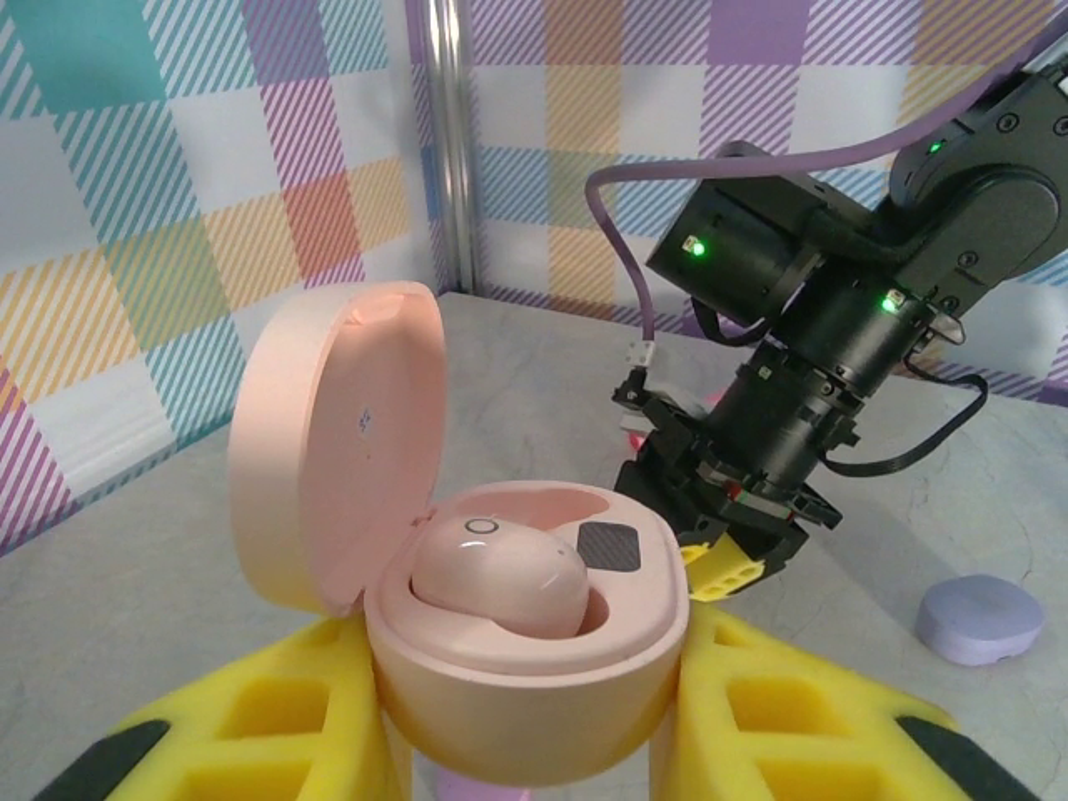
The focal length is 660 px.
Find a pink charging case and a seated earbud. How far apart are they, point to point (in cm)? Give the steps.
Pink charging case: at (339, 416), depth: about 8.0 cm
Seated earbud: at (503, 571), depth: about 7.2 cm
Offset in the image plane: about 2.6 cm
Depth offset = 8.0 - 7.2 = 0.8 cm
Straight-line distance = sqrt(offset in the image plane^2 + depth offset^2) = sqrt(2.6^2 + 0.8^2) = 2.7 cm
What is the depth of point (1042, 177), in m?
0.230
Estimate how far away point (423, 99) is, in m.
0.751
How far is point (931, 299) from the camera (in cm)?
26.1
